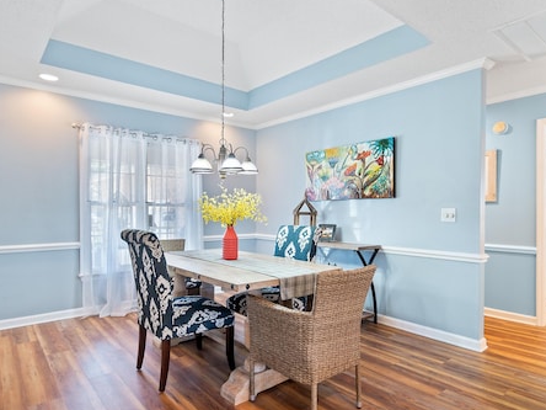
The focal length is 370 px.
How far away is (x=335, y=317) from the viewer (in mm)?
1980

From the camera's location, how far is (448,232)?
337cm

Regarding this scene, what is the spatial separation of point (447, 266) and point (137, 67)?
3659mm

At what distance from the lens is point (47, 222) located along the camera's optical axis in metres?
3.80

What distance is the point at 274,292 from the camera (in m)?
3.08

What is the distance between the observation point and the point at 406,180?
370 cm

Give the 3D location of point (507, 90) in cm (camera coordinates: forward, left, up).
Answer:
(400, -249, 120)

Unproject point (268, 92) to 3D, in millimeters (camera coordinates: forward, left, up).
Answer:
(4475, 54, 1331)

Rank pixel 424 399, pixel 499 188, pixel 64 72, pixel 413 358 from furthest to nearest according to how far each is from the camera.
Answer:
pixel 499 188, pixel 64 72, pixel 413 358, pixel 424 399

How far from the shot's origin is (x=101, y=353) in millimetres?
2927

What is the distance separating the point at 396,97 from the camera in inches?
150

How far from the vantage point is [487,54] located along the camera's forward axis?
308 cm

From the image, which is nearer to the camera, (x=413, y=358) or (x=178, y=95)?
(x=413, y=358)

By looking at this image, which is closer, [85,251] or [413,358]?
[413,358]

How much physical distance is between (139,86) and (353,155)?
7.91 feet

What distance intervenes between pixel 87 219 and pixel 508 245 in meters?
4.57

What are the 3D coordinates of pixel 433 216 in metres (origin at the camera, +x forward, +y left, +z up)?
(3.48, -1.51, -0.11)

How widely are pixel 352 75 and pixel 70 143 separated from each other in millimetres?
3001

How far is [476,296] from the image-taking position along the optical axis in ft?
10.3

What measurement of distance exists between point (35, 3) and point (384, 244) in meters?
3.51

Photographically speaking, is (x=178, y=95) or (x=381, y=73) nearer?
(x=381, y=73)

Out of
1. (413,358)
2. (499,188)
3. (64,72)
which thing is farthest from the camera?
(499,188)

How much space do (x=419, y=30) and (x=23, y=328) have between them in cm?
437
